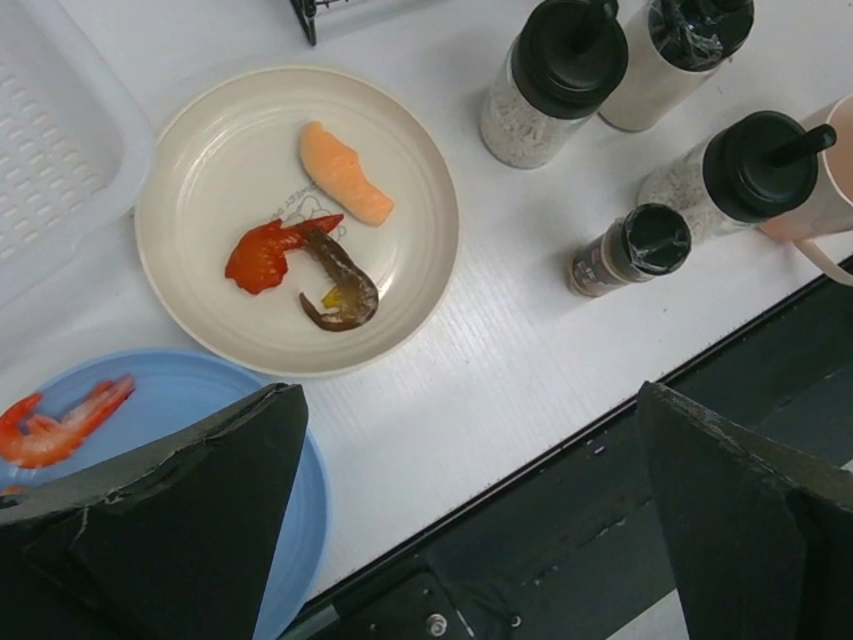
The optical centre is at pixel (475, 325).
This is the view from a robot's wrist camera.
Operator: Could you work out the 3D offset from the gripper's fingertips to the orange shrimp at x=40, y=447? Three numbers please, in cm, along the camera axes: x right, y down, z forward.
Robot: -24.6, 5.1, 17.8
